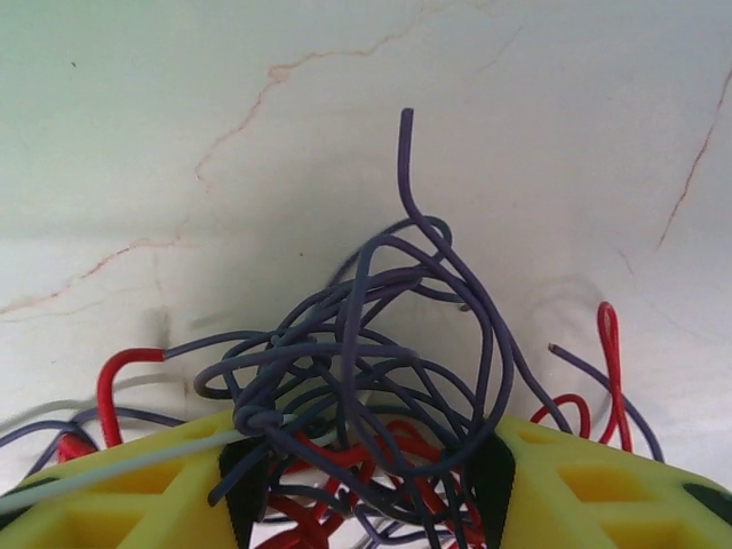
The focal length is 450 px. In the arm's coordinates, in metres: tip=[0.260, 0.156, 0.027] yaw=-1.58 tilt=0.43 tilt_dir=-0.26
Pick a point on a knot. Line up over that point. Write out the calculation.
Knot: pixel (253, 418)
Going straight down, the gripper lands at: (370, 435)
Error right in the picture ≈ -0.022 m
Error up in the picture ≈ 0.009 m
Picture right, in the arm's axes = (cos(yaw), sin(yaw)) = (cos(-1.58), sin(-1.58)) = (-0.009, -1.000)
Picture up, in the arm's axes = (-sin(yaw), cos(yaw)) = (1.000, -0.009)
Move = error right × picture right + error up × picture up = -0.022 × (-0.009, -1.000) + 0.009 × (1.000, -0.009) = (0.009, 0.022) m
New position = tip + move = (0.260, 0.156) + (0.009, 0.022) = (0.269, 0.178) m
Length of the move = √(0.009² + 0.022²) = 0.024 m
Lined up before the move (within 0.02 m)? 0.024 ≥ 0.02, so no
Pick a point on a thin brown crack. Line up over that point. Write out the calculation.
Thin brown crack: pixel (700, 154)
Going straight down, the gripper lands at: (370, 435)
Error right in the picture ≈ 0.085 m
Error up in the picture ≈ 0.063 m
Picture right, in the arm's axes = (cos(yaw), sin(yaw)) = (cos(-1.58), sin(-1.58)) = (-0.009, -1.000)
Picture up, in the arm's axes = (-sin(yaw), cos(yaw)) = (1.000, -0.009)
Move = error right × picture right + error up × picture up = 0.085 × (-0.009, -1.000) + 0.063 × (1.000, -0.009) = (0.062, -0.086) m
New position = tip + move = (0.260, 0.156) + (0.062, -0.086) = (0.322, 0.070) m
Length of the move = √(0.062² + (-0.086)²) = 0.106 m
Lined up before the move (within 0.02 m)? 0.106 ≥ 0.02, so no
